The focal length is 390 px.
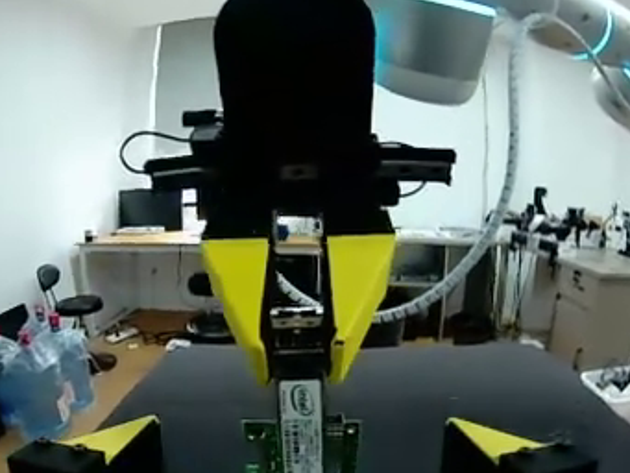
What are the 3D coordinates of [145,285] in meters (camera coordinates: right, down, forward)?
(-1.499, 0.407, 3.185)

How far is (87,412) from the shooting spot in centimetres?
155.5

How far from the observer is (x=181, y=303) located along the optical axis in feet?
10.389

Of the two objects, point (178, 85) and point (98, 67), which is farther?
point (178, 85)

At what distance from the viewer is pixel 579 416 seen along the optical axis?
0.386 metres

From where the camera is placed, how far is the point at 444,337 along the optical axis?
258.9 centimetres

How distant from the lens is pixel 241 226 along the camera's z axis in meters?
0.161

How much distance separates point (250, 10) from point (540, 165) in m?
3.260

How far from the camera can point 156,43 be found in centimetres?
299.6

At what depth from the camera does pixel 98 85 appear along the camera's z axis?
2.617 meters

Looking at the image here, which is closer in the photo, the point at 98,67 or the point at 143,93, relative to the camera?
the point at 98,67

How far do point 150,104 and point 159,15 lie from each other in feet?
2.663

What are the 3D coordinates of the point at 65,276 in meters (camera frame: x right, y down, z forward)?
(-1.755, 0.235, 2.328)

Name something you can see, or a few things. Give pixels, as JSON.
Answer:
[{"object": "optical module", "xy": [300, 357]}]

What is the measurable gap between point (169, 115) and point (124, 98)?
47.5 cm

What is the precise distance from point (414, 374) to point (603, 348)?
167.8 centimetres

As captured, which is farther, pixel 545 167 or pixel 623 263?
pixel 545 167

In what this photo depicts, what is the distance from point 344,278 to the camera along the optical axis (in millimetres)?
137
